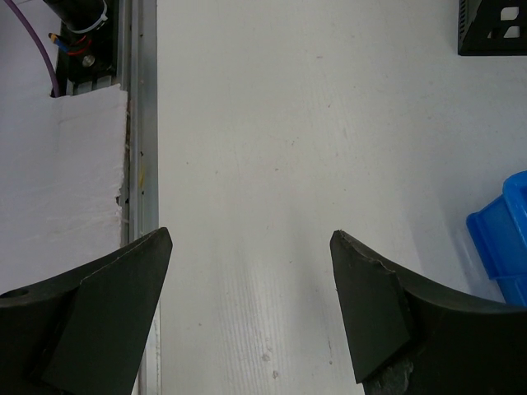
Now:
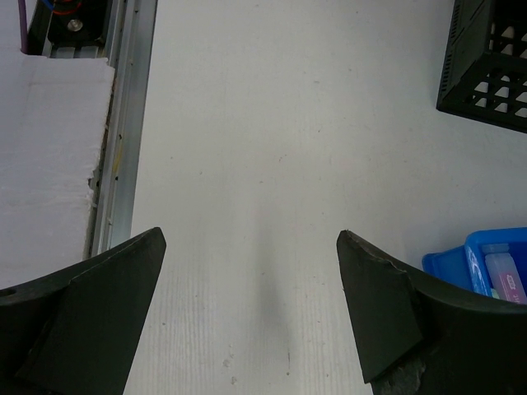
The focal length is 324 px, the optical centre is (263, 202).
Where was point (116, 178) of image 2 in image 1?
[142, 192]
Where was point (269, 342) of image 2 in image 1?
[306, 332]
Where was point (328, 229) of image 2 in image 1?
[352, 205]
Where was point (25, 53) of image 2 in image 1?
[53, 97]
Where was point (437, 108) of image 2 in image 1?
[459, 53]
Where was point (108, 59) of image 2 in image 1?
[120, 84]
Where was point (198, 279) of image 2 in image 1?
[227, 276]
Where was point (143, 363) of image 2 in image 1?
[186, 364]
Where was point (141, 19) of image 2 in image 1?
[145, 41]
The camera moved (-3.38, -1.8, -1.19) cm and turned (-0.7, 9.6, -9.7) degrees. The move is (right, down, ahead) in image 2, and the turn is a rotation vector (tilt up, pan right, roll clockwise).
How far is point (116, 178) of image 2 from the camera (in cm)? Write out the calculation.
Same point in image 1: (142, 192)
Lens distortion: small
Without the rotation = (142, 192) rotated by (0.7, -9.6, 9.7) degrees = (80, 160)
Disparity in x = 80 − 116 = -36 px
Pixels from centre = 80 − 263 = -183 px
Depth = (focal length × move right − pixels from centre × move ahead) / disparity = (324 × (-3.38) − (-183) × (-1.19)) / (-36) = (-1095.12 − 217.77) / (-36) = -1312.89 / (-36) = 36.5 cm
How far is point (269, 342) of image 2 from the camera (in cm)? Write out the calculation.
Same point in image 1: (306, 332)
Lens distortion: small
Without the rotation = (306, 332) rotated by (0.7, -9.6, 9.7) degrees = (230, 328)
Disparity in x = 230 − 269 = -39 px
Pixels from centre = 230 − 263 = -33 px
Depth = (focal length × move right − pixels from centre × move ahead) / disparity = (324 × (-3.38) − (-33) × (-1.19)) / (-39) = (-1095.12 − 39.27) / (-39) = -1134.39 / (-39) = 29.1 cm
